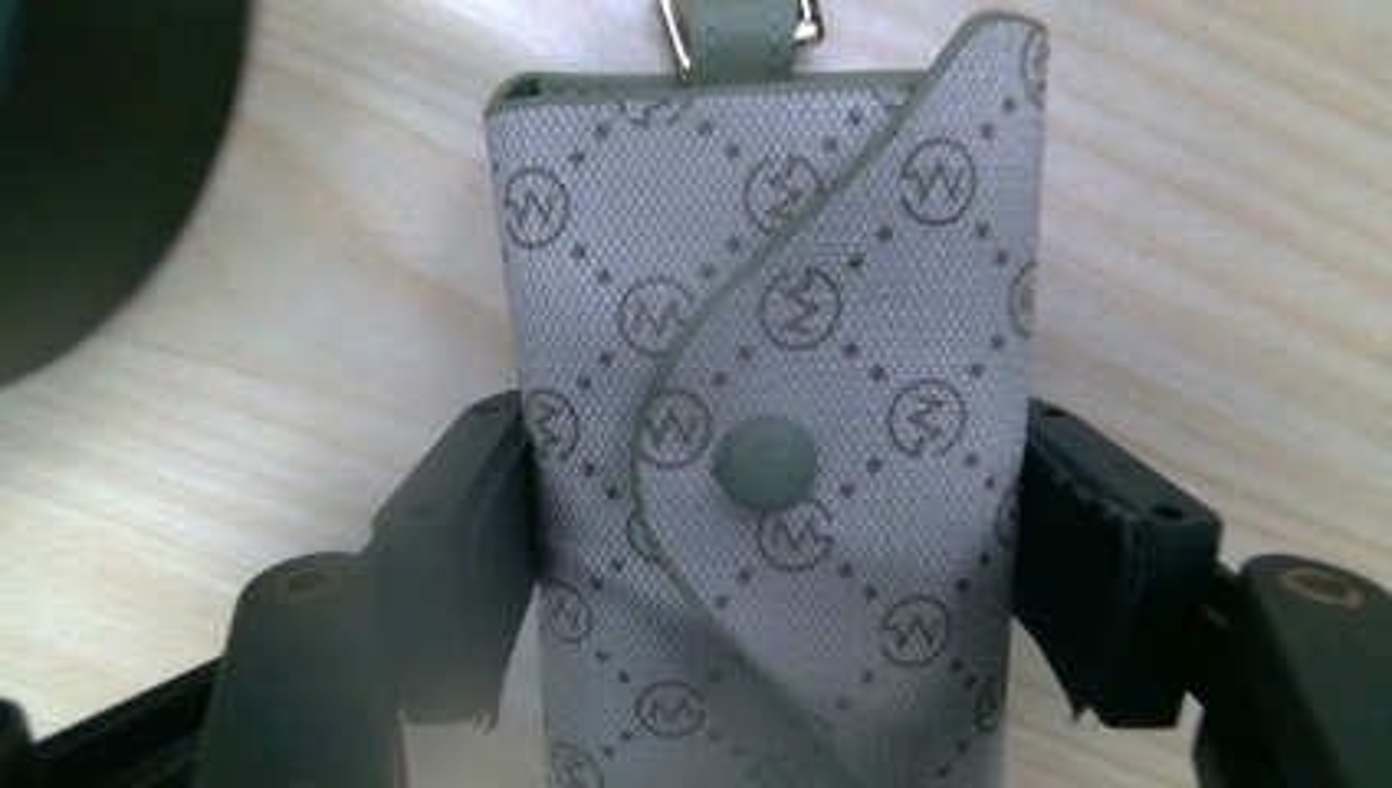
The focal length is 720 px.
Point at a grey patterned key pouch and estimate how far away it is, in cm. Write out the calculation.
Location: (766, 221)
Edges: (523, 393), (1025, 393)
Span in pixels = 1025 - 523 = 502 px
Actual span ≈ 5.1 cm
Depth = focal length * actual span / span in pixels = 720 * 5.1 / 502 = 7.3 cm
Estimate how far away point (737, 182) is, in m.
0.07
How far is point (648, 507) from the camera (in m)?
0.07
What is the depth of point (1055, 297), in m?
0.10
